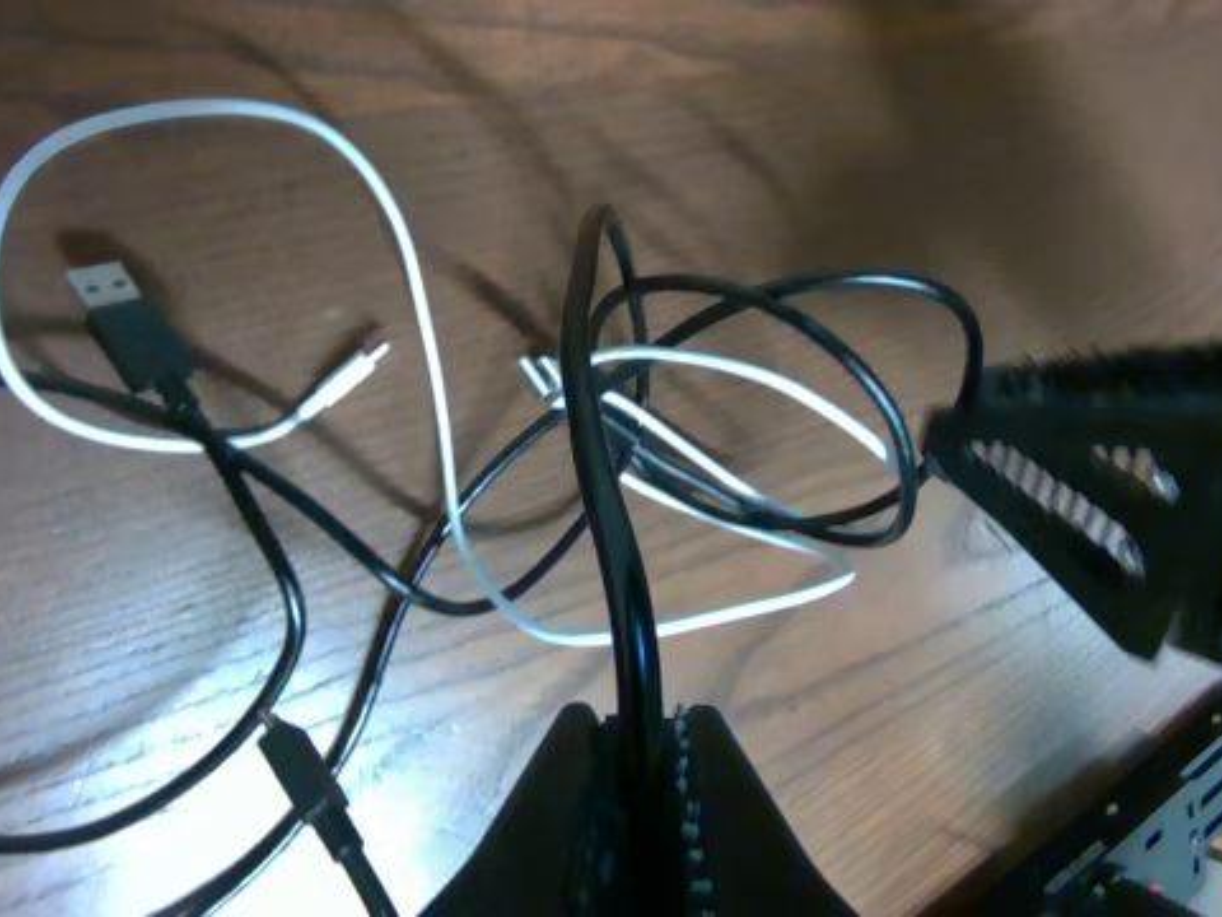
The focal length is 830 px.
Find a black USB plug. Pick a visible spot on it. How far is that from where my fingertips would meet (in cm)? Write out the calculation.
Where the fingertips would meet: pixel (636, 752), depth ~ 9.5 cm
Black USB plug: pixel (148, 355), depth ~ 20.7 cm
Ahead = object depth - fingertip depth = 20.7 - 9.5 = 11.2 cm
Right of the fingertips ~ -12.4 cm
Down from the fingertips ~ -6.0 cm
Total distance = sqrt(ahead**2 + right**2 + down**2) = sqrt(11.2**2 + (-12.4)**2 + (-6.0)**2) = 17.8 cm
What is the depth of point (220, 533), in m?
0.224
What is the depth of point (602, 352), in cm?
26.6
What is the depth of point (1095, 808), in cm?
43.5
